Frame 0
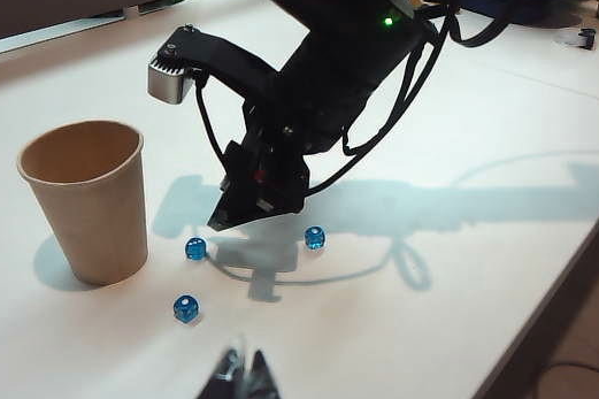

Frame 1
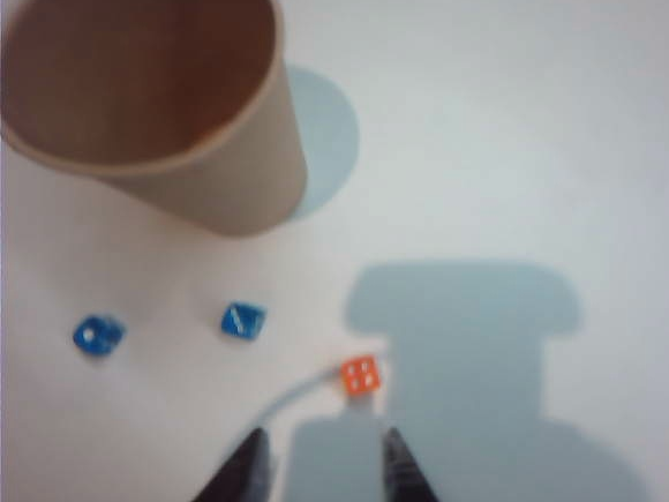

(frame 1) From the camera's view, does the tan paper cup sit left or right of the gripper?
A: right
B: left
B
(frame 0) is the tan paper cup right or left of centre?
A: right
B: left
B
